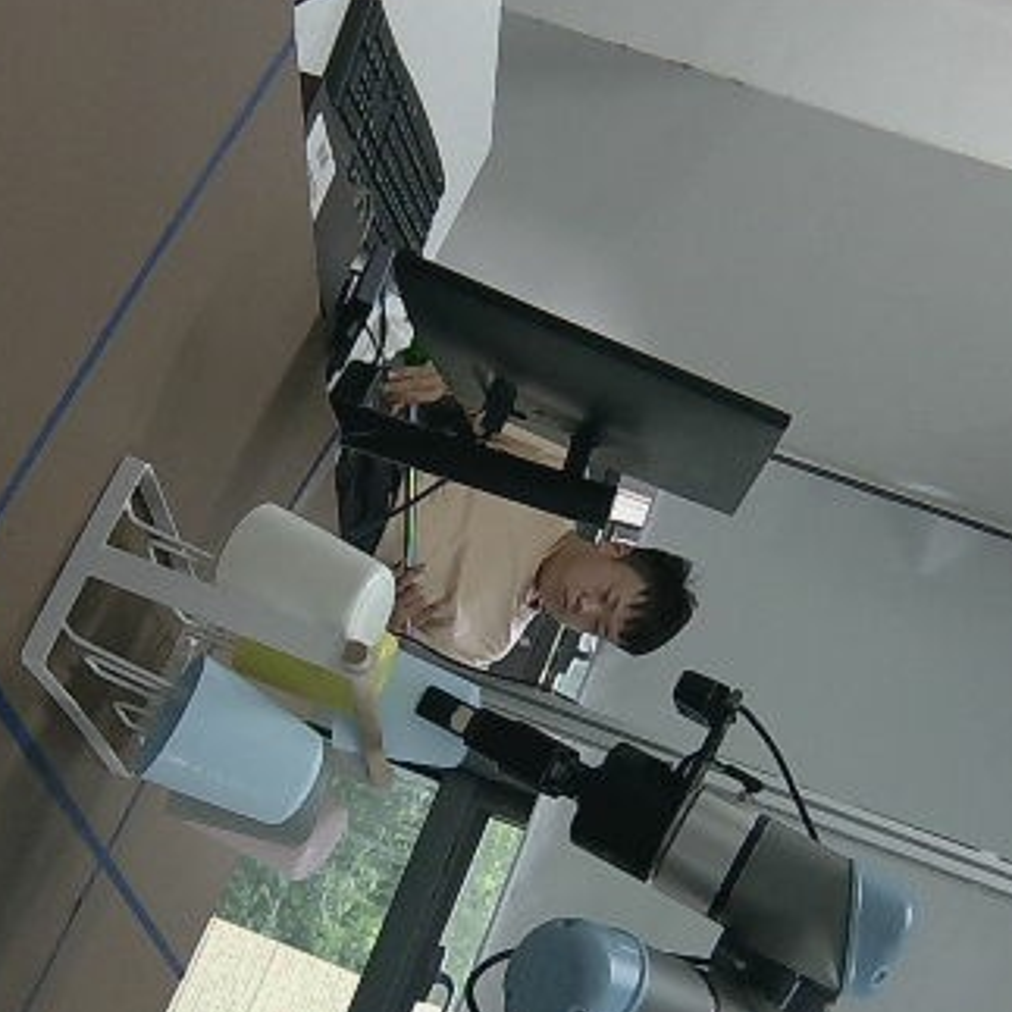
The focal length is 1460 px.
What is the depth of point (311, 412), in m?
1.135
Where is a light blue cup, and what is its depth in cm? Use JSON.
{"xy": [224, 744], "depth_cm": 76.9}
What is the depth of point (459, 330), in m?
1.170
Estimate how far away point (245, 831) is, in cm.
84.6
